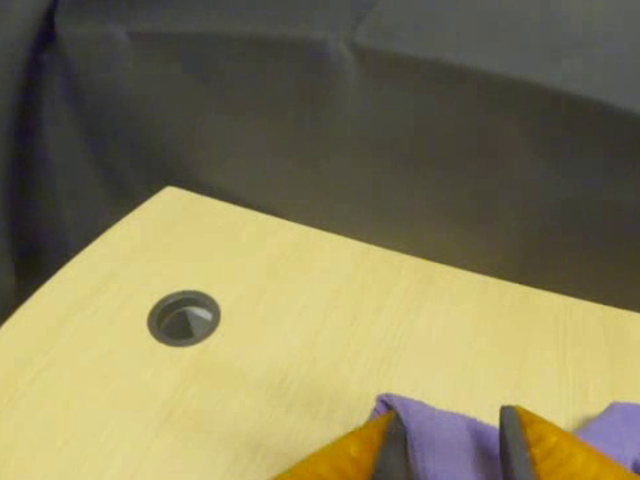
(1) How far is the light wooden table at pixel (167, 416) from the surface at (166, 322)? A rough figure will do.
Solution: 9 cm.
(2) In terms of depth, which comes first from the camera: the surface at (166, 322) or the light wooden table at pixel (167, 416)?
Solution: The light wooden table at pixel (167, 416).
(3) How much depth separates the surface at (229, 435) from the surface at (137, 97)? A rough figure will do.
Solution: 27 cm.
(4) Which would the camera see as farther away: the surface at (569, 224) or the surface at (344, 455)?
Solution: The surface at (569, 224).
